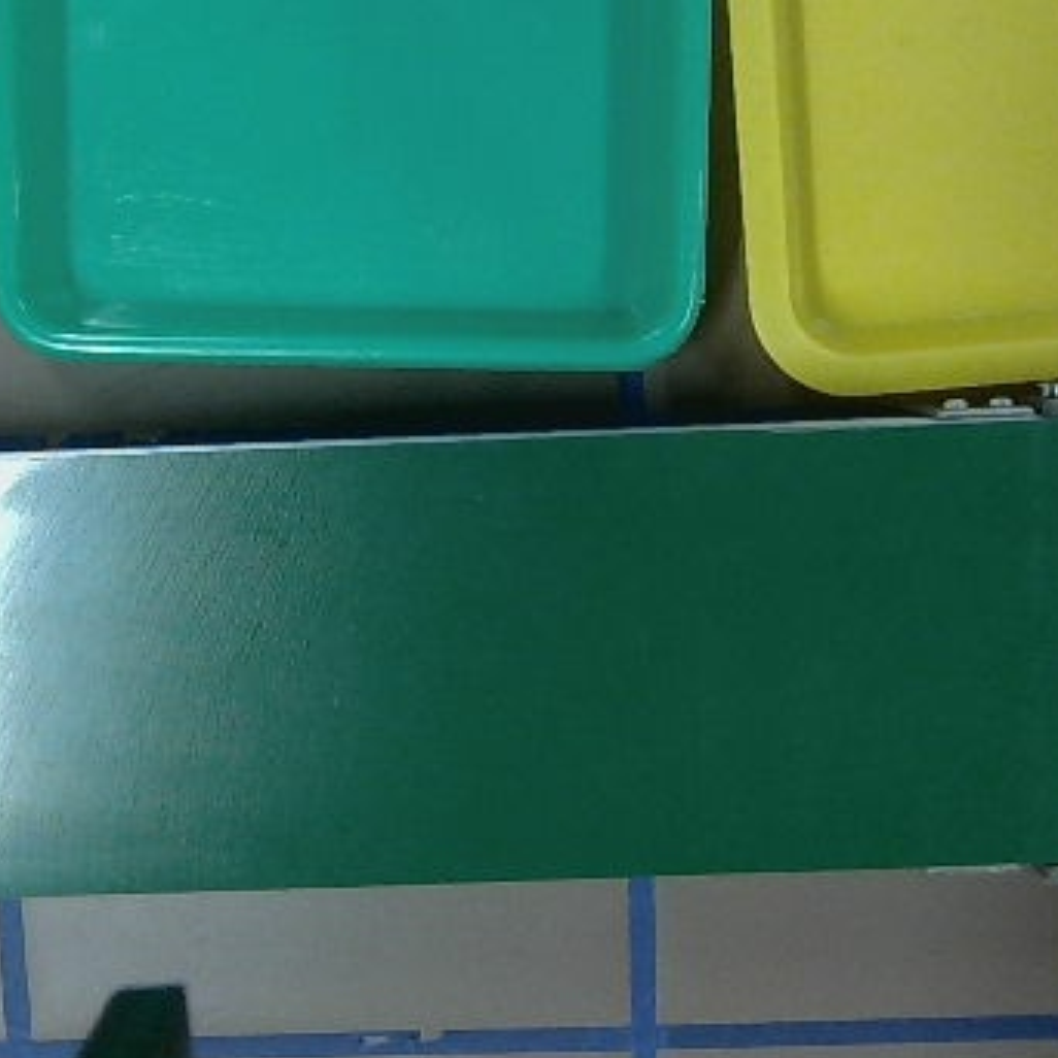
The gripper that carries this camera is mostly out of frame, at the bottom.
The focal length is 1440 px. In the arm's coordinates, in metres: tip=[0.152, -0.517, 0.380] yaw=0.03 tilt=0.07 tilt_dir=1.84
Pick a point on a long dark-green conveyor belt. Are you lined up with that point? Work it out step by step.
Long dark-green conveyor belt: at (883, 645)
Spot straight below the gripper: (571, 629)
Gap right in the picture ≈ 0.102 m
Gap up in the picture ≈ -0.008 m
Picture right, in the arm's axes = (cos(yaw), sin(yaw)) = (cos(0.03), sin(0.03)) = (1.000, 0.030)
Picture up, in the arm's axes = (-sin(yaw), cos(yaw)) = (-0.030, 1.000)
Move = gap right · picture right + gap up · picture up = 0.102 · (1.000, 0.030) + (-0.008) · (-0.030, 1.000) = (0.102, -0.005) m
New position = tip + move = (0.152, -0.517) + (0.102, -0.005) = (0.254, -0.522) m
Distance to move = √(0.102² + (-0.005)²) = 0.102 m
Lined up (within 0.02 m)? 0.102 ≥ 0.02, so no
